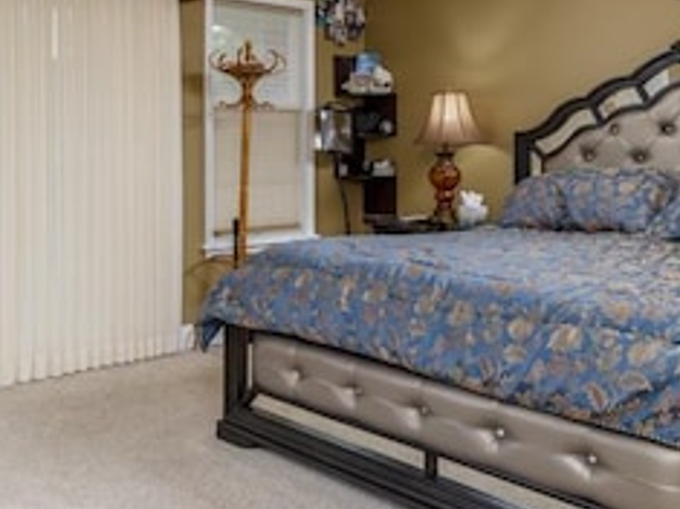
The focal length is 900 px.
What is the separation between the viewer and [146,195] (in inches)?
191

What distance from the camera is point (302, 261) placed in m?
3.36

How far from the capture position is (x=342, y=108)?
584cm

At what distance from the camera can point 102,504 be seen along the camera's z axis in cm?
307

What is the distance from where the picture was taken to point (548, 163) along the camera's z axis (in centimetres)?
503

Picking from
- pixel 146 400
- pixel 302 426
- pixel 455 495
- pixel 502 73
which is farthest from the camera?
pixel 502 73

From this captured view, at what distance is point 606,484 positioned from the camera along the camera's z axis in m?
2.49

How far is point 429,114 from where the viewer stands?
5.54 metres

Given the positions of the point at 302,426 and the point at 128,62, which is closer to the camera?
the point at 302,426

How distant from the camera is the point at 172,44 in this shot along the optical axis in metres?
4.85

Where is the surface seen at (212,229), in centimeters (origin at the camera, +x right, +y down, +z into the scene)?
(-76, -16, 531)

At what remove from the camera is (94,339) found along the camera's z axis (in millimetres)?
4742

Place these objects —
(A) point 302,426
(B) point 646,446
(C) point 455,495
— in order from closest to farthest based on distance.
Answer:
(B) point 646,446 < (C) point 455,495 < (A) point 302,426

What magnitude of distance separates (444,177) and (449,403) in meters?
2.82

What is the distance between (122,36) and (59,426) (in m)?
2.03

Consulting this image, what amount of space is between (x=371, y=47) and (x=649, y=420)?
4.18 meters

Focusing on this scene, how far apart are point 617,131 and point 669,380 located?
8.88ft

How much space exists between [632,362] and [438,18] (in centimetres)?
372

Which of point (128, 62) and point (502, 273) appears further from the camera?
point (128, 62)

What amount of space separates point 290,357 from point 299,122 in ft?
8.78

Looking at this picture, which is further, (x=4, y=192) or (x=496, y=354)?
(x=4, y=192)

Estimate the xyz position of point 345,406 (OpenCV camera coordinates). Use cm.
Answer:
(1, 51, 320)

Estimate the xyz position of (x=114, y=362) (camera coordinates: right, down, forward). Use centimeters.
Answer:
(-121, 56, 484)
